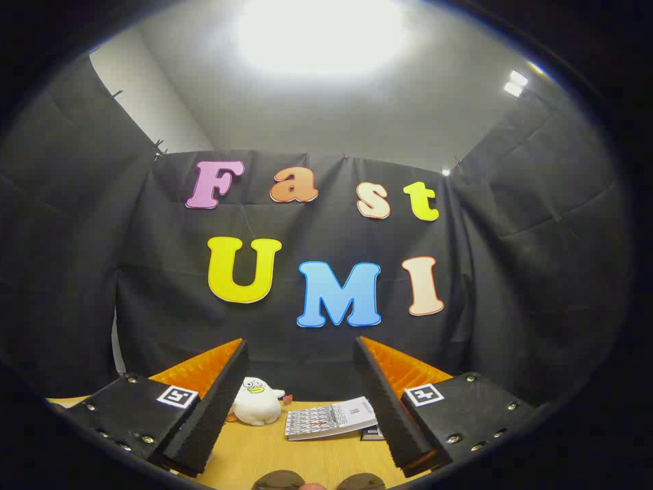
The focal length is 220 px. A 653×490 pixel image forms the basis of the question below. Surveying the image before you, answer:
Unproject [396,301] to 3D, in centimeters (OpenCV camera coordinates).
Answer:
(30.7, 27.3, 90.8)

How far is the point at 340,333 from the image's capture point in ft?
2.73

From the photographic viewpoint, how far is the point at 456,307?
904 mm

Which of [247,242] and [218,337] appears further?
[247,242]

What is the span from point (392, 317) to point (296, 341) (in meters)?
0.42

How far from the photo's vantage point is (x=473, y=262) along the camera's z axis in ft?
3.00

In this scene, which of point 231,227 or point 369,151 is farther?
point 369,151

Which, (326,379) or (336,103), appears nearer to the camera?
(326,379)

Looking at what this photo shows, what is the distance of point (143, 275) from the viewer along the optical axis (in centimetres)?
76.6

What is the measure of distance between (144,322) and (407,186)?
5.090 ft

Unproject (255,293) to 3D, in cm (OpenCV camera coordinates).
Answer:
(-28.6, 22.6, 85.2)

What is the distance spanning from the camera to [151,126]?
110.8 cm

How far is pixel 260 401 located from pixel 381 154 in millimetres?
2653

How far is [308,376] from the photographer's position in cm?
74.7

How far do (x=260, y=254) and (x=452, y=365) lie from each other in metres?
1.08

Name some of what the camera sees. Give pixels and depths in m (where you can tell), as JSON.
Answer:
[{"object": "wooden table", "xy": [269, 456]}, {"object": "printed booklet", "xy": [330, 418], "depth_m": 0.418}]

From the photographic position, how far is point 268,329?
80.4 centimetres

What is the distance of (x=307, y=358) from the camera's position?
0.78 m
